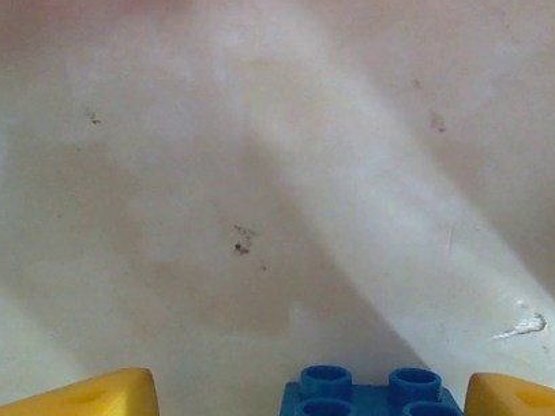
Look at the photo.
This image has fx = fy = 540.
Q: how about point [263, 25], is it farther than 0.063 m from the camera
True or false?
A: true
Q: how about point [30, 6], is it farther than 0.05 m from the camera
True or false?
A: true
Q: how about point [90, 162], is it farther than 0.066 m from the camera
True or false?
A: true
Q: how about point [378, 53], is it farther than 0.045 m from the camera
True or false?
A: true
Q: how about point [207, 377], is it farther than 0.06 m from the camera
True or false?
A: true
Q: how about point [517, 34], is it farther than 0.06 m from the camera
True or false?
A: true
